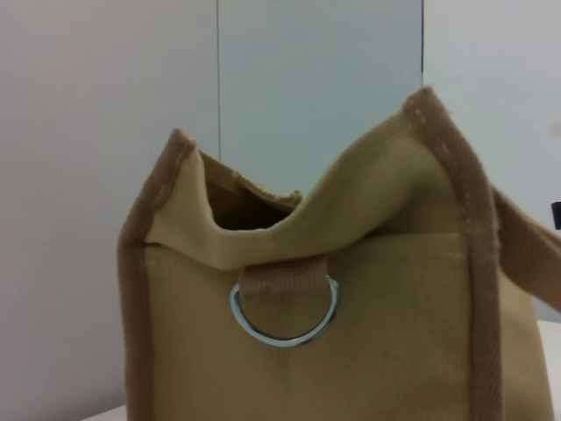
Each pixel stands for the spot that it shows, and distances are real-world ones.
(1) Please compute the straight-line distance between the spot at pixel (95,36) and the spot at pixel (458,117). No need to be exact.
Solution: Approximately 534 mm.
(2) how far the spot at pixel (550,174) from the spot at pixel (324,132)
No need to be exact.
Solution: Approximately 333 mm.
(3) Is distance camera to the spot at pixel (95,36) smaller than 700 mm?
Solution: Yes.
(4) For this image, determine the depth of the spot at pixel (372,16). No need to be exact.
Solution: Approximately 706 mm.
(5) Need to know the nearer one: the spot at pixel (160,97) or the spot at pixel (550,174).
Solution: The spot at pixel (160,97).
